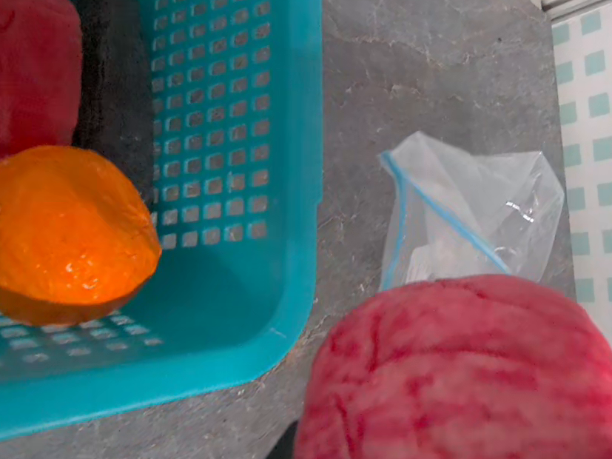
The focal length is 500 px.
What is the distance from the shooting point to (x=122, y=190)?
21.4 cm

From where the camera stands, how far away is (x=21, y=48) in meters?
0.206

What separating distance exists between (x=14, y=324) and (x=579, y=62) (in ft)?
2.263

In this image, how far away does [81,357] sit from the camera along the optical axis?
18.2cm

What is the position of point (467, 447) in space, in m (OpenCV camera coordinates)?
(0.022, 0.028, 0.068)

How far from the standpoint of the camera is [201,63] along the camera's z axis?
259mm

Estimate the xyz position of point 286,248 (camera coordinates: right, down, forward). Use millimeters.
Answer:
(-6, 6, 215)

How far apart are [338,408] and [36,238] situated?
0.135 metres

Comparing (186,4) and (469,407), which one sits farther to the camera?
(186,4)

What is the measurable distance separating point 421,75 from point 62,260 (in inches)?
13.17

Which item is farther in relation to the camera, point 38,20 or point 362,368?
point 38,20

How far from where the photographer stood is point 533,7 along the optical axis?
59.0 cm

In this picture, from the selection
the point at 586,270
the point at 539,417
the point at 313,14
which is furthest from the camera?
the point at 586,270

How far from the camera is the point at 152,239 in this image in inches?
8.48

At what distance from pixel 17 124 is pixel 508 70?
0.476 metres

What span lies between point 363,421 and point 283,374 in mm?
261

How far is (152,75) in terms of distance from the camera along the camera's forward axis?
0.282 m

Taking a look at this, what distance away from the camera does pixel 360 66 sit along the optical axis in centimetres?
39.1

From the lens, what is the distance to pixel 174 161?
0.266 metres

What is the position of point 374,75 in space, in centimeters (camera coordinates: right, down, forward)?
(5.6, -11.7, 39.8)

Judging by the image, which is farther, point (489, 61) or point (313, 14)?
point (489, 61)

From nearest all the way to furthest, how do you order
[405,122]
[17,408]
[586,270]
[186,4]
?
[17,408] → [186,4] → [405,122] → [586,270]

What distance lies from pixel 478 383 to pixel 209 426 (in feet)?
0.833
